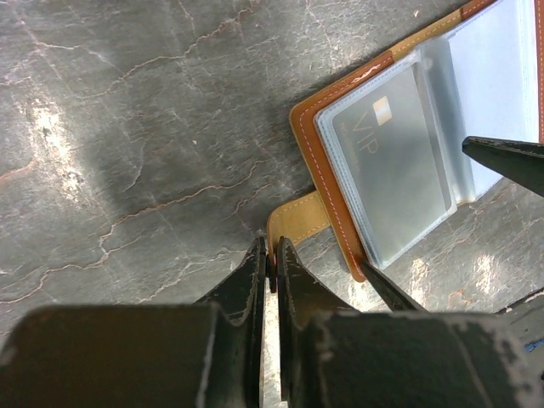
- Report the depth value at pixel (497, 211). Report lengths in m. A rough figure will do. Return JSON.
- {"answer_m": 0.22}
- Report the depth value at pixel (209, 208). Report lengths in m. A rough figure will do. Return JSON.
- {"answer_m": 0.14}
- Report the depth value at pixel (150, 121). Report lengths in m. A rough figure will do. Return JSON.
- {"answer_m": 0.12}
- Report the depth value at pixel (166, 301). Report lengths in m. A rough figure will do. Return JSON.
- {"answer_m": 0.15}
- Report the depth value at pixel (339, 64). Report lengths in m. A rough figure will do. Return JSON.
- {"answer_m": 0.14}
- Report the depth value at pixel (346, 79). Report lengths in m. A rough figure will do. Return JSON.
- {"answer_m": 0.14}
